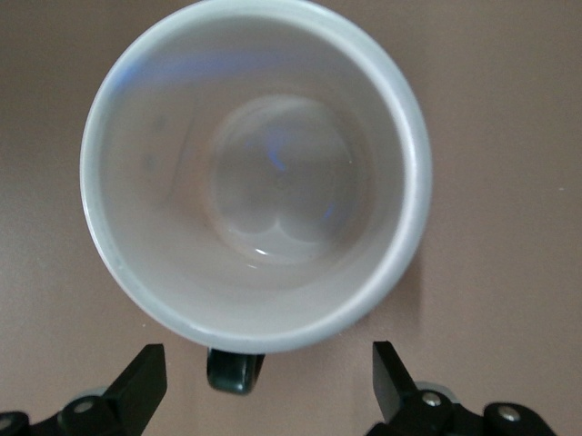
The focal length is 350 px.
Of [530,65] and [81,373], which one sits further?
[81,373]

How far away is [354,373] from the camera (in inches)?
7.31

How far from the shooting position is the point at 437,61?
0.546 ft

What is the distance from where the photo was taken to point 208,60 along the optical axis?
0.384 ft

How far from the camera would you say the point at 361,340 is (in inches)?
7.23

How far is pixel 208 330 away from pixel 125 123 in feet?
0.22

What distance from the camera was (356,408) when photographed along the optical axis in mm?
188

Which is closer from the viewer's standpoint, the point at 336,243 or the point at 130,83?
the point at 130,83

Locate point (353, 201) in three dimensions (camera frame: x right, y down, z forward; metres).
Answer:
(0.030, -0.009, 0.176)

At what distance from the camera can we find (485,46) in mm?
164

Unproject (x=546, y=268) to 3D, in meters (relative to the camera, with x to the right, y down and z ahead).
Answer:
(0.125, 0.024, 0.172)

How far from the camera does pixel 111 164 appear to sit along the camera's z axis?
10.3cm

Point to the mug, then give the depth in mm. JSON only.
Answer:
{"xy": [255, 173], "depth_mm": 179}

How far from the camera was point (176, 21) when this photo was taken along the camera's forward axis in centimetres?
9.4

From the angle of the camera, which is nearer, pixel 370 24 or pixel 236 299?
pixel 236 299

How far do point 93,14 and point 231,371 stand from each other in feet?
0.61

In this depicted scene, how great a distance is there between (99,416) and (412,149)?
0.12 metres

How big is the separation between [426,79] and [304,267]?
0.11 metres
